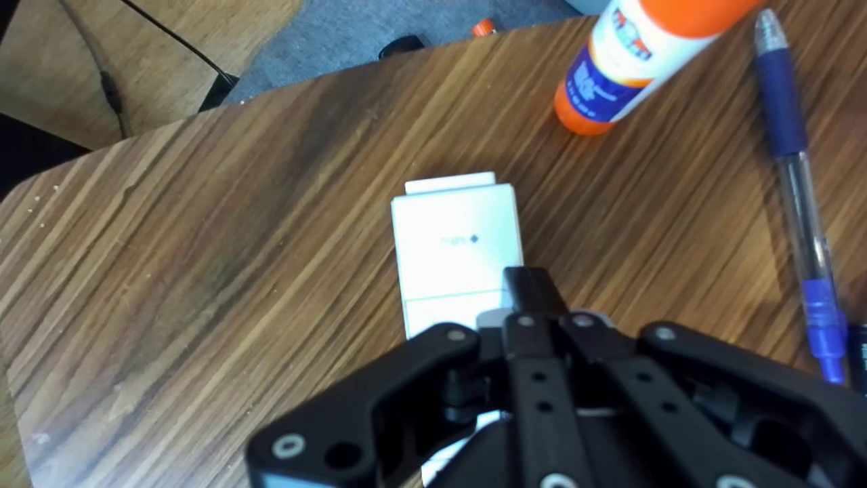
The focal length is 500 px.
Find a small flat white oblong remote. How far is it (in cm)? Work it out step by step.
Position in the image: (457, 245)
Edge pixels: (398, 261), (521, 246)
Size in pixels = √((521 - 398)² + (261 - 246)²) = 124 px
True size ≈ 4.5 cm
Depth = focal length · true size / size in pixels = 500 · 4.5 / 124 = 18.1 cm
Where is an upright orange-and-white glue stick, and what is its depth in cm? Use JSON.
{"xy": [633, 64], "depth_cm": 13.3}
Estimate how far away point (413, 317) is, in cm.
18.1
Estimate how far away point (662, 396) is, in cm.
9.1
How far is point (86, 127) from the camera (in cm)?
115.9
